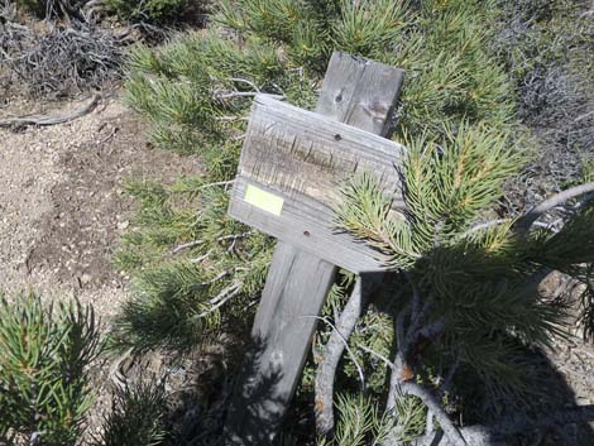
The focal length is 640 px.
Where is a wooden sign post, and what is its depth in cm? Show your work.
Location: (305, 224)
Edges: (248, 444), (350, 57)
Size in the image = √((350 − 248)² + (444 − 57)²) = 400 px
Real size ≈ 76.7 cm
Distance from the camera = focal length × real size ÷ size in the image = 640 × 76.7 ÷ 400 = 122.7 cm
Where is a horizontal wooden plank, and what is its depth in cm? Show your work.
Location: (305, 228)
Edges: (233, 192), (386, 268)
Size in the image = √((386 − 233)² + (268 − 192)²) = 171 px
Real size ≈ 33.1 cm
Distance from the camera = focal length × real size ÷ size in the image = 640 × 33.1 ÷ 171 = 123.9 cm
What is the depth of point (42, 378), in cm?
86.6
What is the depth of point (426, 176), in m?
1.03
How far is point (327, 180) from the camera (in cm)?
117.4
